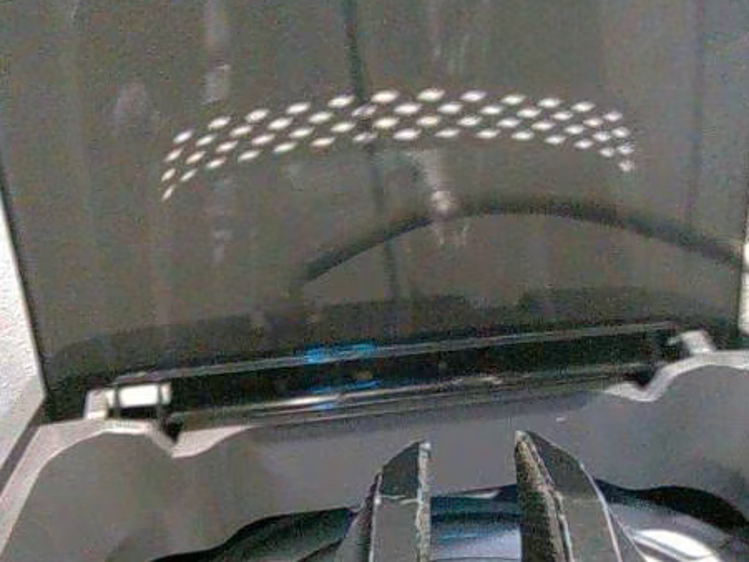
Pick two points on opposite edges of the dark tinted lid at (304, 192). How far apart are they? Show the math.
Actual size ~ 41.6 cm
Endpoints: (7, 192), (748, 192)
Size in pixels = 748 - 7 = 741 px
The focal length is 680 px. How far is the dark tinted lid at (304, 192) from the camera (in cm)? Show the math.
Depth = focal length * actual size / size in pixels = 680 * 41.6 / 741 = 38.2 cm
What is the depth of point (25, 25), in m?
0.317
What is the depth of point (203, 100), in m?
0.341
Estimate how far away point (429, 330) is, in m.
0.420
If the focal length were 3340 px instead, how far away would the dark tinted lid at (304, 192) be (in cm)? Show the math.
Depth = focal length * actual size / size in pixels = 3340 * 41.6 / 741 = 187.5 cm
